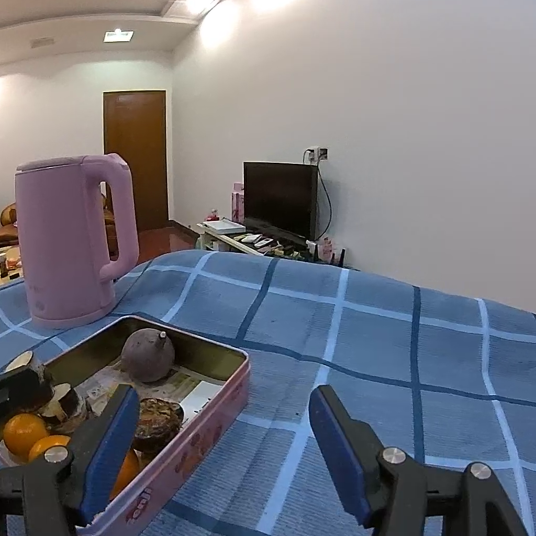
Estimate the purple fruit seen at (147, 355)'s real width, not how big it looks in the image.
5.0 cm.
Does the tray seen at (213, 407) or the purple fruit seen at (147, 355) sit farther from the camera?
The purple fruit.
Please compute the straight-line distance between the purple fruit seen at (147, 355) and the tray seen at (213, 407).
9.2 cm.
